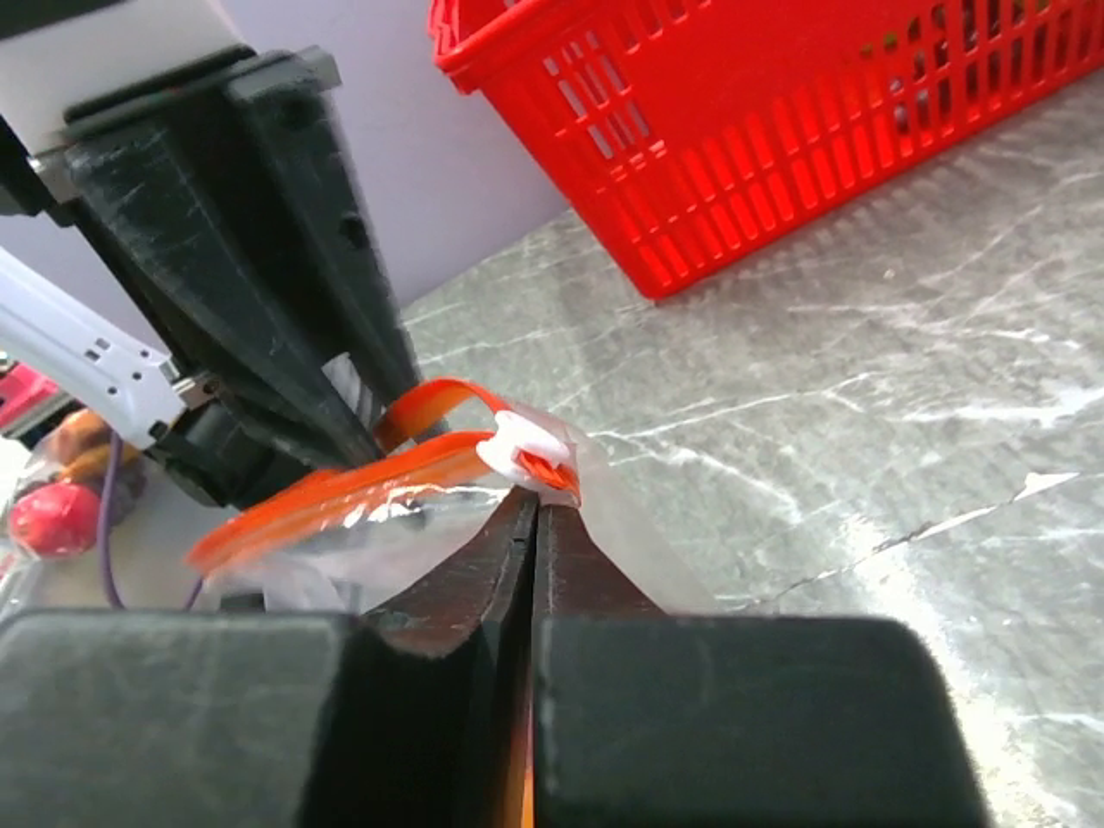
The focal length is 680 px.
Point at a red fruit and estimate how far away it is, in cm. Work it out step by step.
Location: (56, 518)
Edges: (54, 483), (54, 556)
Size in the image = 556 - 483 = 73 px
Physical size: about 7.6 cm
Depth = focal length * physical size / size in the image = 680 * 7.6 / 73 = 70.8 cm
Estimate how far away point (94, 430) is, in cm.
72.7
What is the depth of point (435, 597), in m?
0.083
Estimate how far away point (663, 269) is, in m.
0.510
